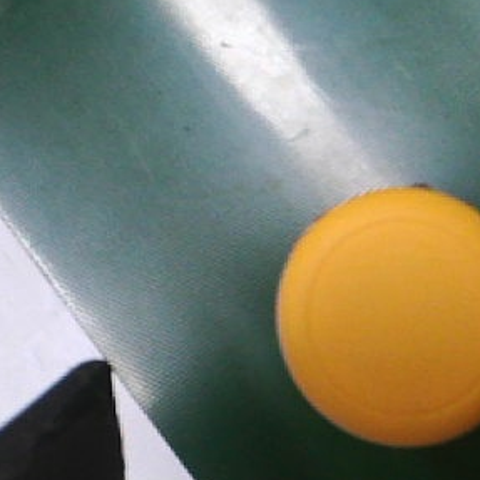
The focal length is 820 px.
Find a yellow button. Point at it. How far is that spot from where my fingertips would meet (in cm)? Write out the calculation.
Where the fingertips would meet: at (377, 415), depth ~ 11.7 cm
Yellow button: at (403, 305), depth ~ 13.0 cm
Forward = object depth - fingertip depth = 13.0 - 11.7 = 1.3 cm
Right of the fingertips ~ 0.5 cm
Down from the fingertips ~ -1.4 cm
Distance = sqrt(forward**2 + right**2 + down**2) = sqrt(1.3**2 + 0.5**2 + (-1.4)**2) = 2.0 cm
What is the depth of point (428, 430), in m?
0.130
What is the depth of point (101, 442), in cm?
10.6
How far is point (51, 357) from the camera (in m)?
0.273
